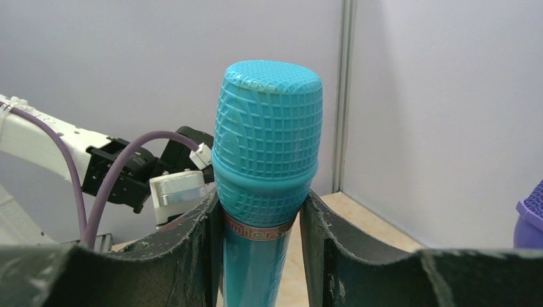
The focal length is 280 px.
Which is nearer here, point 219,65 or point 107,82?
point 107,82

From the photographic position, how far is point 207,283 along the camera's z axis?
10.1 cm

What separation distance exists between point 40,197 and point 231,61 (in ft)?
1.871

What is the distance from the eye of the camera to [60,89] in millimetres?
599

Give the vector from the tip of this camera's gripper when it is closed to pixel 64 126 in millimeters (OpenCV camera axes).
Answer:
(-257, -57, 195)

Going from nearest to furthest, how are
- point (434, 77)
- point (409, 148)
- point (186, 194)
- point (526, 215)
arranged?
1. point (526, 215)
2. point (186, 194)
3. point (434, 77)
4. point (409, 148)

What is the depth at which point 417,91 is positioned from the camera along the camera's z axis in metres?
0.669

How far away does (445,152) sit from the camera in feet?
2.052

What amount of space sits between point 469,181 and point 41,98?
936 mm

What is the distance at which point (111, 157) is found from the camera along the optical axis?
32.9 centimetres

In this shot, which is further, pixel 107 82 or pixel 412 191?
pixel 412 191

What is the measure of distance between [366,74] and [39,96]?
817mm

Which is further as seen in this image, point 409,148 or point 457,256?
point 409,148

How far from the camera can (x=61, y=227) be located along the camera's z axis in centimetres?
68.5

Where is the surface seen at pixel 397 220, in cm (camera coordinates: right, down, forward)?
(35.5, 18.3, 77.5)

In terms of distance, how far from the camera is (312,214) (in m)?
0.111

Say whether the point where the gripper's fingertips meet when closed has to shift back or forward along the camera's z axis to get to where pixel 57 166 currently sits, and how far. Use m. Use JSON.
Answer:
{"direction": "forward", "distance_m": 0.182}

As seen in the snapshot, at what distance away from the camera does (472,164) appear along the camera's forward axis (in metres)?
0.575

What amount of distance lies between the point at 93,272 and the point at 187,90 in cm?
71.7

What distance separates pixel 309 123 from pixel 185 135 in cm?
25.9

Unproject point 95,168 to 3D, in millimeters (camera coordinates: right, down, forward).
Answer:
(-208, 16, 325)

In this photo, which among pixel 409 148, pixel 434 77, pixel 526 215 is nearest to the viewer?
pixel 526 215

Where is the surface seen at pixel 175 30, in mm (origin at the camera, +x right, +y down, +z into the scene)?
(-231, -299, 656)

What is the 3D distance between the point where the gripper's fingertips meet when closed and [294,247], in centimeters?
57.2

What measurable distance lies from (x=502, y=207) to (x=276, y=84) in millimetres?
643

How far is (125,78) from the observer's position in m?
0.643

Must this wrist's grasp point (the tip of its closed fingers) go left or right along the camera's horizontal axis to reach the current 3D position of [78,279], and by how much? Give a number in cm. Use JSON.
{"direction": "left", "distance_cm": 2.3}
